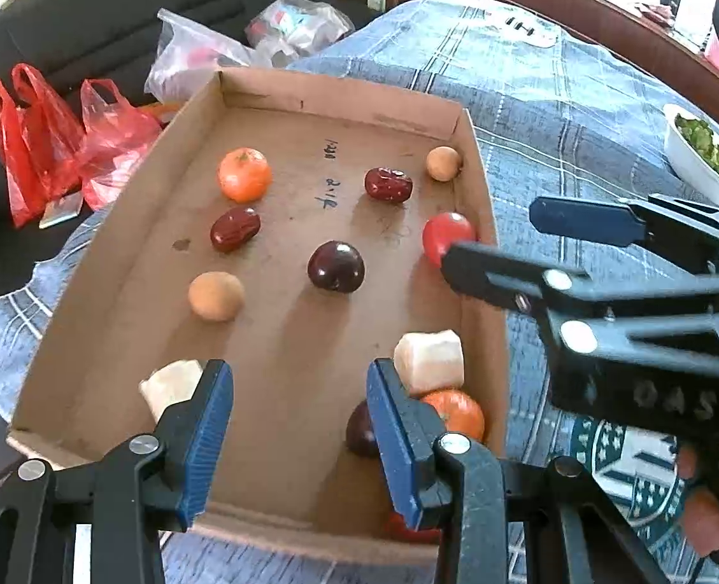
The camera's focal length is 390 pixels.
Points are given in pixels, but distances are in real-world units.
Straight-line distance, point (311, 179) to point (362, 544): 21.6 centimeters.
A string stretched from point (66, 256) to point (83, 12) would measure 87.7 centimeters.
The distance from the camera to point (395, 266) is 22.6 centimeters.
